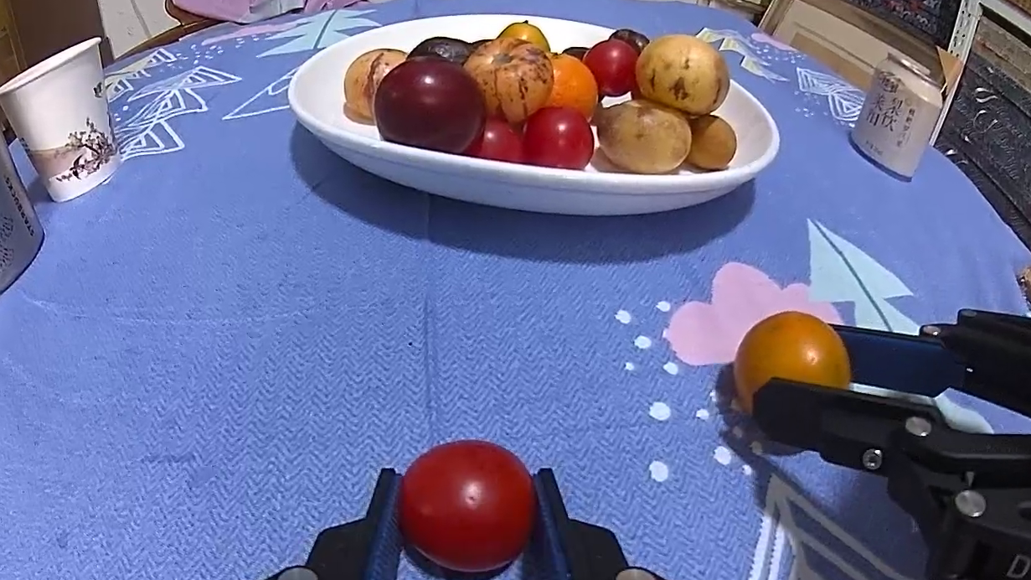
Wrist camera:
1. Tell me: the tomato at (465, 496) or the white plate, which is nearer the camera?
The tomato.
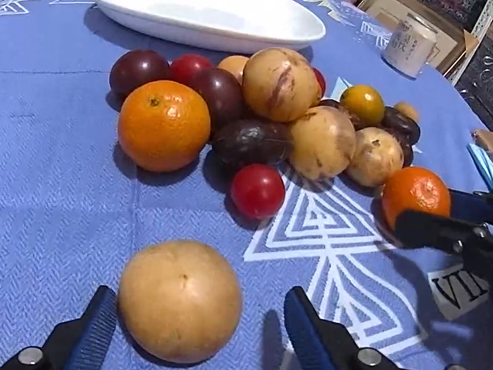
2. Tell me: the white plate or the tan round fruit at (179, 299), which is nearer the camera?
The tan round fruit.
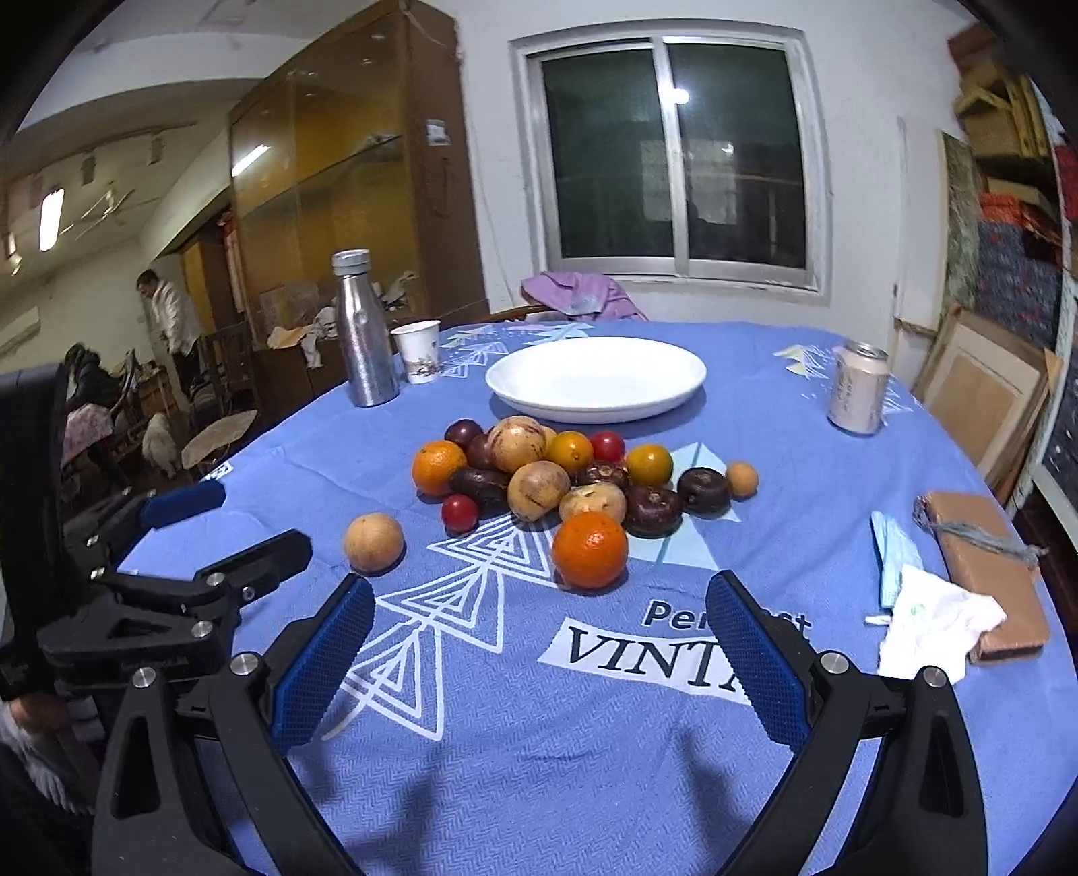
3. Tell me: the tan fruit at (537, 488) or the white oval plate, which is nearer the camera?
The tan fruit.
